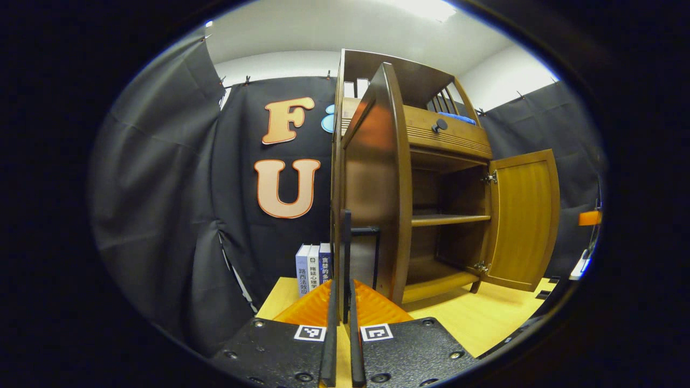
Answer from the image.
In camera coordinates, the spot at pixel (268, 195) has a depth of 80 cm.
The estimated depth of the spot at pixel (415, 103) from the camera is 85 cm.
The camera is separated from the spot at pixel (453, 268) by 61 cm.
The depth of the spot at pixel (485, 233) is 47 cm.
From the viewpoint, the spot at pixel (414, 182) is farther than the spot at pixel (474, 126) by approximately 34 cm.
The spot at pixel (323, 199) lies at roughly 82 cm from the camera.
